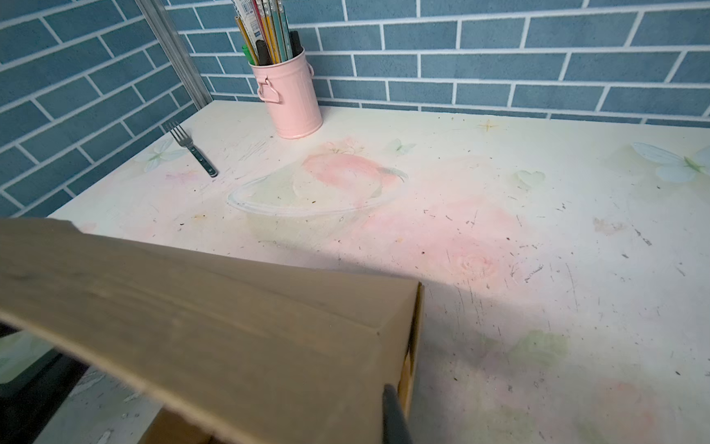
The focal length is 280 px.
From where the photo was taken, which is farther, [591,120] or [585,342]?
[591,120]

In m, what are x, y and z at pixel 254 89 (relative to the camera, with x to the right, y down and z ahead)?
(-0.236, -0.292, 0.704)

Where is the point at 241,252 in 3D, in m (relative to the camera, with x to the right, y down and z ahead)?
(-0.143, 0.038, 0.365)

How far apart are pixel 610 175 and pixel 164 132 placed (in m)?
0.883

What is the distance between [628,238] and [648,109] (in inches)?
9.80

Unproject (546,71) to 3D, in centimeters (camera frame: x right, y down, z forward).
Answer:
(29.1, -21.4, 41.6)

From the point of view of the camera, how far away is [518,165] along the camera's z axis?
382 millimetres

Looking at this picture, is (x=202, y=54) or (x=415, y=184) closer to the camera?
(x=415, y=184)

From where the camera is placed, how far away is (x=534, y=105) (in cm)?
45.1

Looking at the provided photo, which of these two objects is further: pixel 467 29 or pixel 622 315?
pixel 467 29

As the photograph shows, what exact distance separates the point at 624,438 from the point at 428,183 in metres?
0.302

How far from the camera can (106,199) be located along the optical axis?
517mm

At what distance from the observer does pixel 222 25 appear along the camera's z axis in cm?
62.6

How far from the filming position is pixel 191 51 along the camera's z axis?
0.713m

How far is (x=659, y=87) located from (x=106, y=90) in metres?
0.955

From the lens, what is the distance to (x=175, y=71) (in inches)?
28.57

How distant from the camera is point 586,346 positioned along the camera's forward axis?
213 mm

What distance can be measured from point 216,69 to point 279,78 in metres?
0.334

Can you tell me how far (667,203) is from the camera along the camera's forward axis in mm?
294

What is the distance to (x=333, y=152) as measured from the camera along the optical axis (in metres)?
0.488

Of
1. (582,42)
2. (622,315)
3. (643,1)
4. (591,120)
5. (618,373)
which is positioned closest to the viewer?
(618,373)

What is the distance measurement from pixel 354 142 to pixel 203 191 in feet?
0.863

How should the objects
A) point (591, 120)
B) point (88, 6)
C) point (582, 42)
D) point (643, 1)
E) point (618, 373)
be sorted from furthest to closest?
point (88, 6), point (591, 120), point (582, 42), point (643, 1), point (618, 373)
